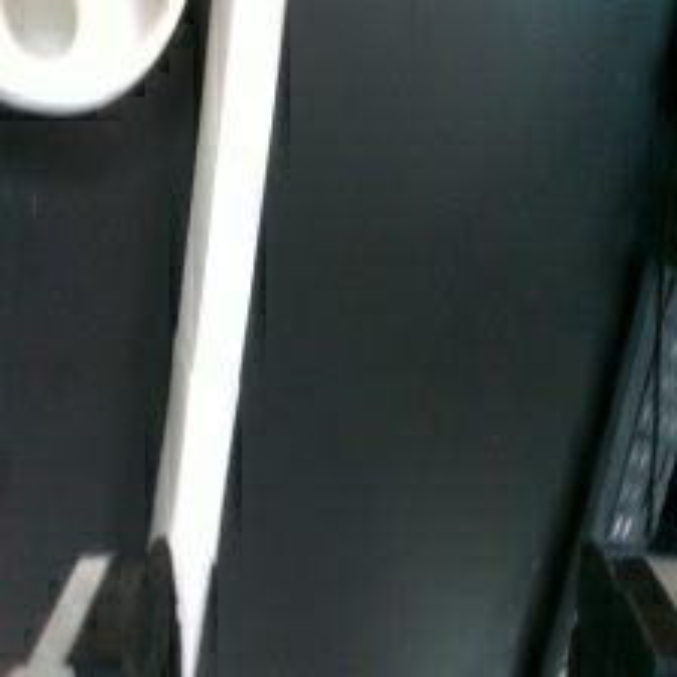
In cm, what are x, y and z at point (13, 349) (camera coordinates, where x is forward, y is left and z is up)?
(19.0, 13.1, -0.4)

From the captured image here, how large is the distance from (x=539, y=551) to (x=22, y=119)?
0.40 m

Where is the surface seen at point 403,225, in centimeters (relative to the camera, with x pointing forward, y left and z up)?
(27.4, -3.5, 3.5)

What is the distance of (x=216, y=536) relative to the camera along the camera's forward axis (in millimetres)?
215

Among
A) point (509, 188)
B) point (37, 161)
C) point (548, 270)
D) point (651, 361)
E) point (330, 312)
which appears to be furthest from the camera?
point (651, 361)

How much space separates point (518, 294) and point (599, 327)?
10.7 centimetres

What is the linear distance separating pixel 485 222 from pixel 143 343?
0.21 metres

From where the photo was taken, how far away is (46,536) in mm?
209

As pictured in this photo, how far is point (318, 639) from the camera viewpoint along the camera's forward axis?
30.1 cm

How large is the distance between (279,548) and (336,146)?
0.428 feet

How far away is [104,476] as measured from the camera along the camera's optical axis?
21.6cm

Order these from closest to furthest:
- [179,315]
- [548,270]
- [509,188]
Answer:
[179,315] → [509,188] → [548,270]

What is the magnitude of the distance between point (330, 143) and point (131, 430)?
122mm

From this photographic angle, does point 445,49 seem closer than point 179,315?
No

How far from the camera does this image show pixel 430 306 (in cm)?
29.6

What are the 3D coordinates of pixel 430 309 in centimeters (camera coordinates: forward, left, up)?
(29.7, -5.4, 0.8)

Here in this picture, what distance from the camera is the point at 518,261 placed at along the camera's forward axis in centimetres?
33.0

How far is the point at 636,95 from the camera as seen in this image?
36.2 centimetres

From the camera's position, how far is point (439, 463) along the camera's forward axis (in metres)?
0.33

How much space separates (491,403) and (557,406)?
0.256 feet

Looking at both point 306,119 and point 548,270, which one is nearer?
point 306,119

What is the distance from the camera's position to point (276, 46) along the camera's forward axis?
189mm

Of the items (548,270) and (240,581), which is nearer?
(240,581)
